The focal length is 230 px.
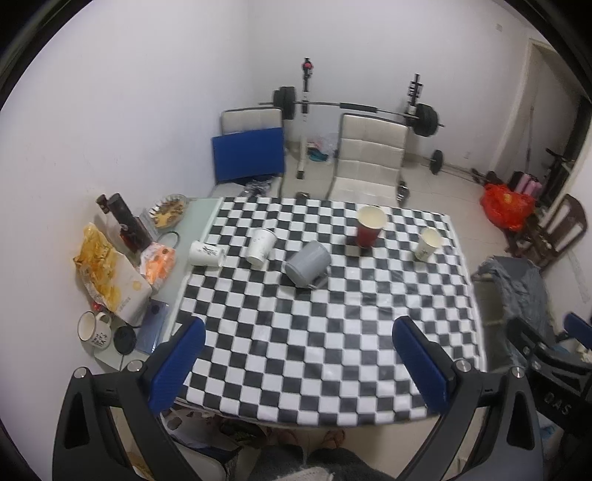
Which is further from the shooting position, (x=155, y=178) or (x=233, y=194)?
(x=233, y=194)

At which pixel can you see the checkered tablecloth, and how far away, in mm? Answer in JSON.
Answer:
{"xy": [333, 318], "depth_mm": 560}

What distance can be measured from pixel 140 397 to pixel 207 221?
0.788 metres

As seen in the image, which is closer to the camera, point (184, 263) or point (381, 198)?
point (184, 263)

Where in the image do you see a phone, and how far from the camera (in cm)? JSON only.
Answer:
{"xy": [153, 326], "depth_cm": 53.0}

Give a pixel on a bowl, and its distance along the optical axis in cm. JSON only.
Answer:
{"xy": [168, 214], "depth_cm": 78.5}

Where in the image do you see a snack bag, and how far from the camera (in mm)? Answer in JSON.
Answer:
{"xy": [107, 273], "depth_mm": 462}

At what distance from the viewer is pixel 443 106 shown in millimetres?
1718

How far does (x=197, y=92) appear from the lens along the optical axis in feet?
2.974

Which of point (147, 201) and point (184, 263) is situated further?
point (147, 201)

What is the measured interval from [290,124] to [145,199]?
6.499ft

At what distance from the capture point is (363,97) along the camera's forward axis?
186.5 cm

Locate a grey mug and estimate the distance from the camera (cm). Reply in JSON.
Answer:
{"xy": [308, 265], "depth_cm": 56.7}

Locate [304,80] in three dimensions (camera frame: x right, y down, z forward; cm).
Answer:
(6.4, -152.7, 161.5)

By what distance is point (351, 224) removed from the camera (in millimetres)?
750

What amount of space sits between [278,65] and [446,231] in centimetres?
209.8

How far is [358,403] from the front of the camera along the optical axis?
426 mm

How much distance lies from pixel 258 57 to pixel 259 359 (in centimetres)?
242.4

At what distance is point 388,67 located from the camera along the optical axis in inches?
60.30

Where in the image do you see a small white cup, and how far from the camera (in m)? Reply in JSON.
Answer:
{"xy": [428, 244], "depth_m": 0.592}

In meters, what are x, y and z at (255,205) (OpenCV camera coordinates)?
(-0.154, -0.166, 0.813)

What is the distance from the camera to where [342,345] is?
0.516 meters

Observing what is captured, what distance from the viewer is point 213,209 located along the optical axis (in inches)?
31.82
